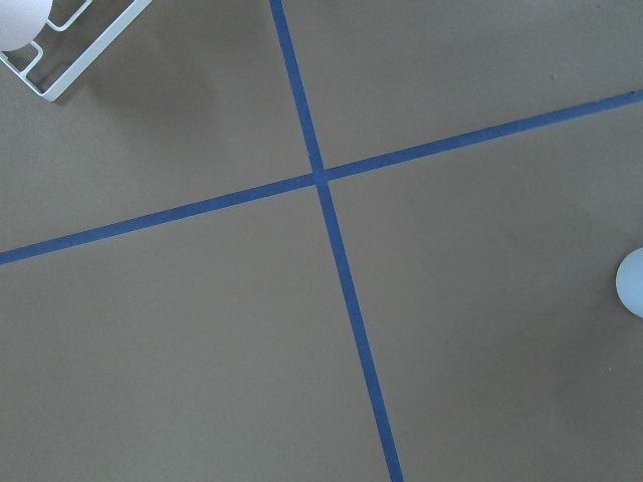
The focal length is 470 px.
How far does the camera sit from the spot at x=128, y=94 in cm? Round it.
39 cm, roughly.
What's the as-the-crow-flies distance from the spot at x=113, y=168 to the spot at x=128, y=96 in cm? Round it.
Around 6 cm.
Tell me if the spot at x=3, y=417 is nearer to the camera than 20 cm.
No
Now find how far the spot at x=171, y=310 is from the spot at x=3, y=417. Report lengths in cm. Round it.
17 cm or so.
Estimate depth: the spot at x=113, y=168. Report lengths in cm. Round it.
About 39 cm.
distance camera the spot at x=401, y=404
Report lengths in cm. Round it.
Maybe 38 cm.
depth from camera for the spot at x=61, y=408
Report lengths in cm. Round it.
It's roughly 38 cm from the lens.
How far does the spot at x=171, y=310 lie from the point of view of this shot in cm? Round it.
Looks like 38 cm.
